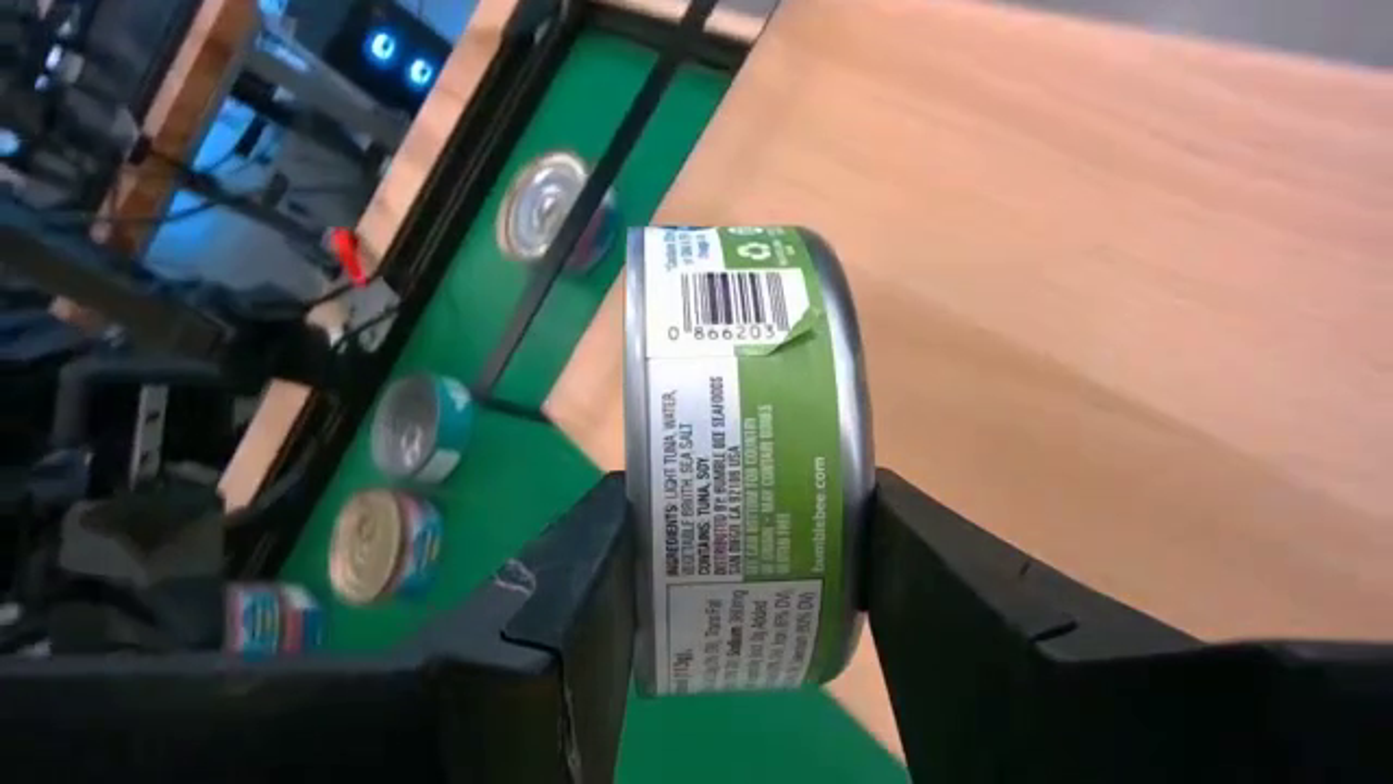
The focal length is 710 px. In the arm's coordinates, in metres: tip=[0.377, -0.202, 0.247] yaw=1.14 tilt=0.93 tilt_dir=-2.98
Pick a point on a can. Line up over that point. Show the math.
Can: at (741, 445)
Where the gripper would land: (761, 508)
Offset right in the image: about 0.008 m (measured in the arm's xy plane; from this camera angle, the point appears left of the landing spot)
Offset up in the image: about 0.005 m
Image right, in the arm's axes = (cos(yaw), sin(yaw)) = (cos(1.14), sin(1.14)) = (0.418, 0.909)
Image up, in the arm's axes = (-sin(yaw), cos(yaw)) = (-0.909, 0.418)
Move = offset right * image right + offset up * image up = 0.008 * (0.418, 0.909) + 0.005 * (-0.909, 0.418) = (-0.001, 0.009) m
Target = tip + move = (0.377, -0.202) + (-0.001, 0.009) = (0.376, -0.193) m
Length of the move = sqrt((-0.001)^2 + 0.009^2) = 0.009 m
Lined up already (within 0.02 m)? 0.009 < 0.02, so yes
